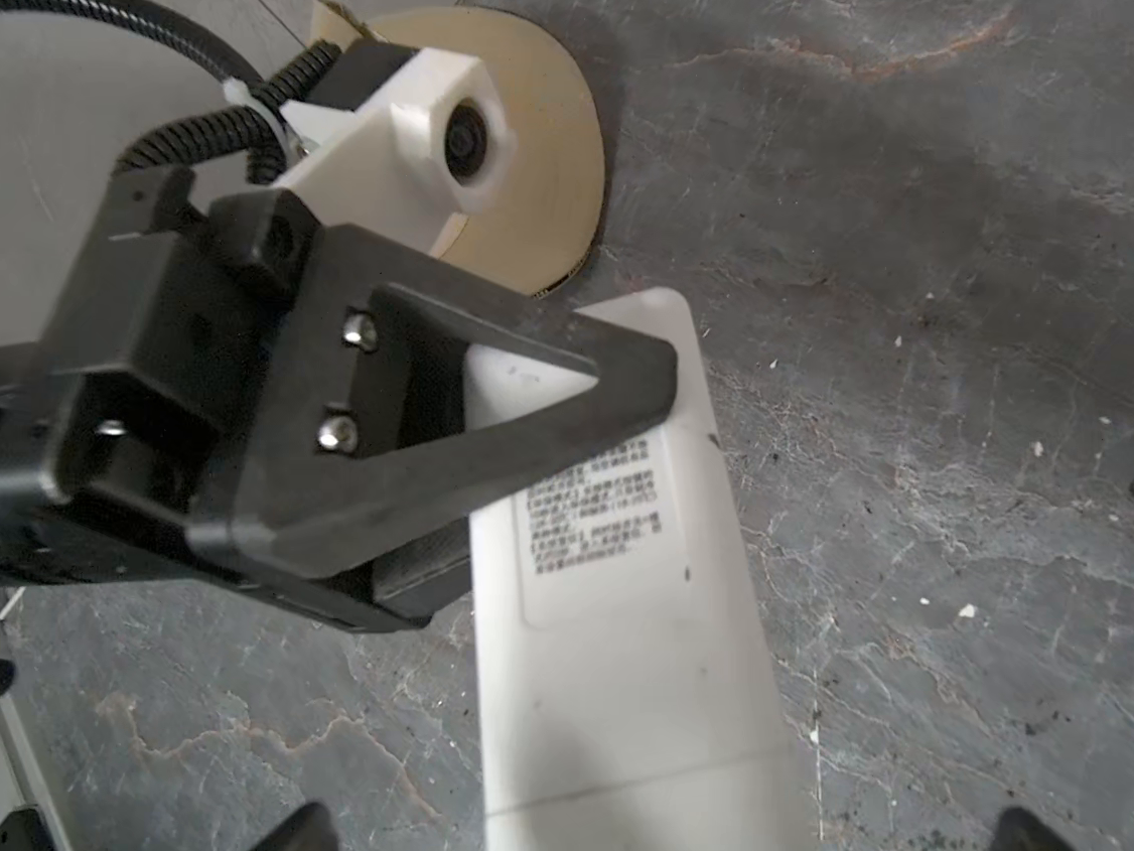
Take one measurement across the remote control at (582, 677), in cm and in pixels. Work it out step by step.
Real span ≈ 5.3 cm
Opposite edges: (477, 684), (771, 667)
Span in the image = √((771 - 477)² + (684 - 667)²) = 294 px
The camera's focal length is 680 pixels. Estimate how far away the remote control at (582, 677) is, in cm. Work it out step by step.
Depth = focal length · real span / span in the image = 680 · 5.3 / 294 = 12.3 cm
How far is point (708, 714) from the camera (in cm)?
11.2
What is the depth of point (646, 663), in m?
0.117
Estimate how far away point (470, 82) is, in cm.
18.2
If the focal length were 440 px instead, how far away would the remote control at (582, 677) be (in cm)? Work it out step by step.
Depth = focal length · real span / span in the image = 440 · 5.3 / 294 = 7.9 cm
